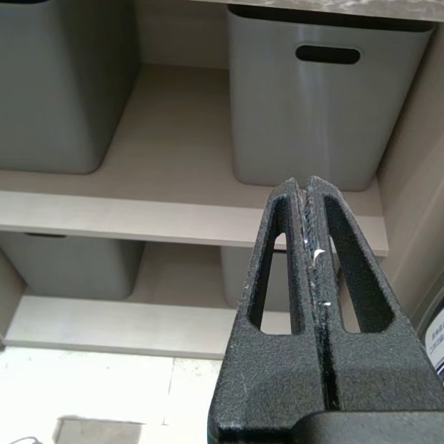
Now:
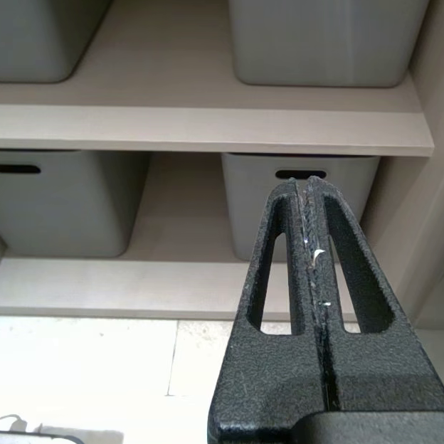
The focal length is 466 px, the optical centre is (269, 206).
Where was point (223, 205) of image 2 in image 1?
[216, 254]
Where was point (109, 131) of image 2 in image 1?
[129, 223]
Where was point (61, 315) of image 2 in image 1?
[72, 349]
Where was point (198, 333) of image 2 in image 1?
[191, 369]
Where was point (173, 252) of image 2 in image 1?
[171, 296]
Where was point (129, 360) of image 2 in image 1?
[131, 392]
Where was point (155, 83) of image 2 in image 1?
[167, 178]
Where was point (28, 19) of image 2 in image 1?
[69, 133]
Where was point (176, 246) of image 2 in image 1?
[174, 290]
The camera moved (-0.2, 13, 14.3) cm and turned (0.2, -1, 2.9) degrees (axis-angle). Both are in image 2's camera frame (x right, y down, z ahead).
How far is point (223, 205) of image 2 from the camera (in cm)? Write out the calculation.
In image 1: (216, 254)
Lens distortion: small
Corrected for the turn = (216, 254) rotated by (-0.2, 1, -2.9) degrees = (227, 258)
Disparity in y = 258 - 205 = 53 px
Pixels from centre = 258 - 206 = 52 px
Depth = (focal length × move down - pixels from centre × move ahead) / disparity = (466 × 13 - 52 × 14.3) / 53 = (6058 - 743.6) / 53 = 5314.4 / 53 = 100.3 cm
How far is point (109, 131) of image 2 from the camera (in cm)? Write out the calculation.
In image 1: (129, 223)
Lens distortion: small
Corrected for the turn = (129, 223) rotated by (-0.2, 1, -2.9) degrees = (139, 231)
Disparity in y = 231 - 131 = 100 px
Pixels from centre = 231 - 206 = 25 px
Depth = (focal length × move down - pixels from centre × move ahead) / disparity = (466 × 13 - 25 × 14.3) / 100 = (6058 - 357.5) / 100 = 5700.5 / 100 = 57.0 cm
